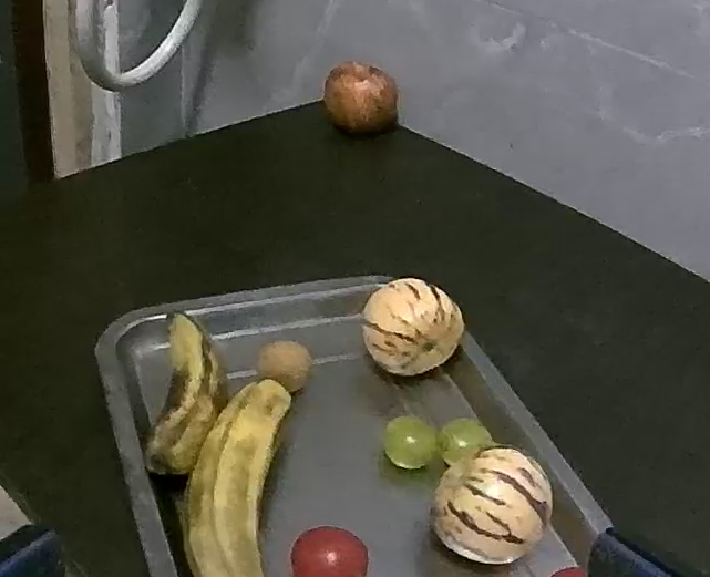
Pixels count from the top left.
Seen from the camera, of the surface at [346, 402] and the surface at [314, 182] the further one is the surface at [314, 182].
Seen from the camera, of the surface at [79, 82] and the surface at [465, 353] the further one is the surface at [79, 82].
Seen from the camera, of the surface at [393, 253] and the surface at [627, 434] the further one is the surface at [393, 253].
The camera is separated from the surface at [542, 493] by 33.7 centimetres.
